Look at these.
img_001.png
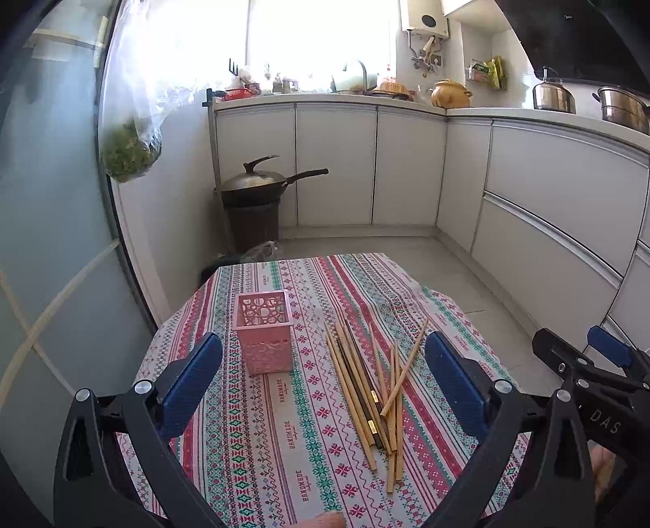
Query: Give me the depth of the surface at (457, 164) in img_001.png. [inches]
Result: 42.5 inches
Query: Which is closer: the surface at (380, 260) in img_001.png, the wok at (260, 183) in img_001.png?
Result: The surface at (380, 260) in img_001.png
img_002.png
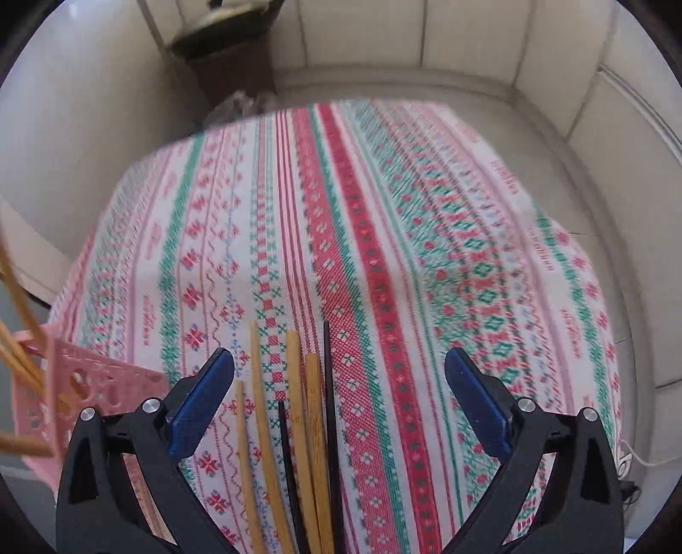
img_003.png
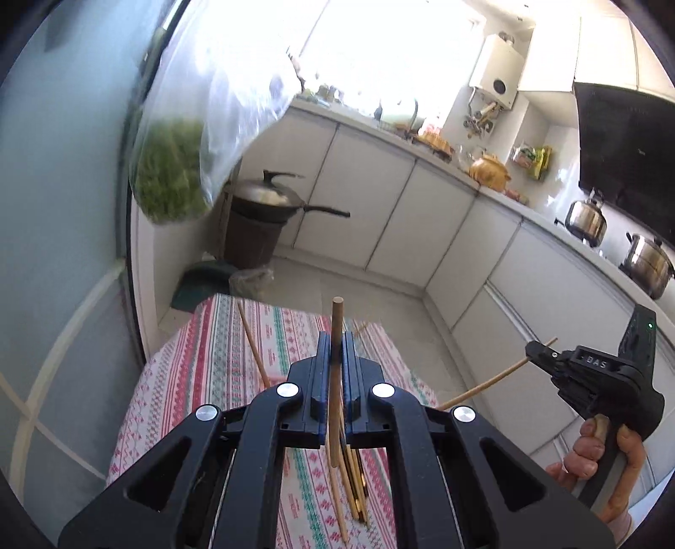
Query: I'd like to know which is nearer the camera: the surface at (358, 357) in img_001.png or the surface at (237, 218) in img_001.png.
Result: The surface at (358, 357) in img_001.png
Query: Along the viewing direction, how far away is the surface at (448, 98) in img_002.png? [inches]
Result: 28.1 inches
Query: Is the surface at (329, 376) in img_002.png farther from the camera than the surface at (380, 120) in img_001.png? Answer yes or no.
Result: No
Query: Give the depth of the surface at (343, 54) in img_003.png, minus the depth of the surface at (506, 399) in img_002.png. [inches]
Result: 48.5 inches
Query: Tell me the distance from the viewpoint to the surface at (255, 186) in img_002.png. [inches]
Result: 7.2 inches
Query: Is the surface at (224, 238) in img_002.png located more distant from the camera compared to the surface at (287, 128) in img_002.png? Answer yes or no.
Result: No
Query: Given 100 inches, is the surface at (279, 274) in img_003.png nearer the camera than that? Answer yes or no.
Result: Yes
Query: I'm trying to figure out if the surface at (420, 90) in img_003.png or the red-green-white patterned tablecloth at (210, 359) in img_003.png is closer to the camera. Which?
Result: The red-green-white patterned tablecloth at (210, 359) in img_003.png
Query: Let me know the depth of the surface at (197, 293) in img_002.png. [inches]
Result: 6.0 inches
